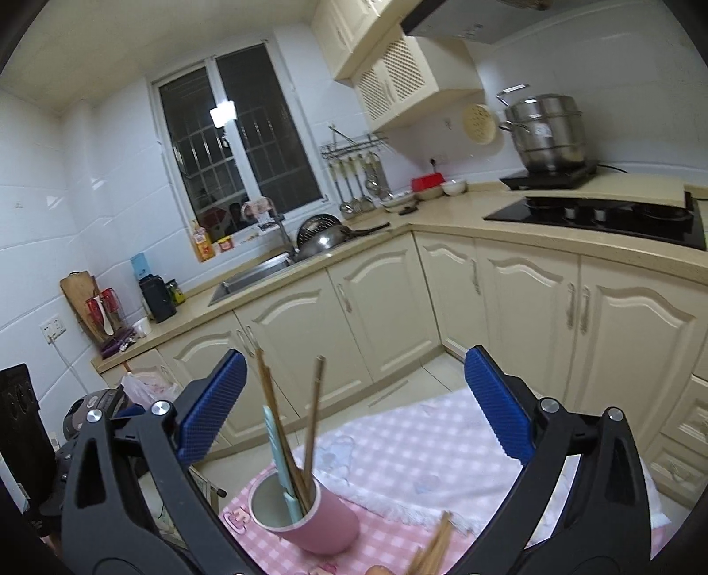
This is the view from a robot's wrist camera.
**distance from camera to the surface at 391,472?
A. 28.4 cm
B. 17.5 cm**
A

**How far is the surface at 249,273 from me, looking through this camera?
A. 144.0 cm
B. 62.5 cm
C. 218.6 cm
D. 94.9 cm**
A

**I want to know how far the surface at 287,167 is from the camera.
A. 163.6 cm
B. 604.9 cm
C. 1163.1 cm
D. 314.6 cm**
A

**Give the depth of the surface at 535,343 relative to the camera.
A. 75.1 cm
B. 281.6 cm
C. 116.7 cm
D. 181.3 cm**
A

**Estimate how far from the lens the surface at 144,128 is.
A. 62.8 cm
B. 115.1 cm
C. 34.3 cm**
B

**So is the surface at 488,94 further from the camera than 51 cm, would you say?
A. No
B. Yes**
B

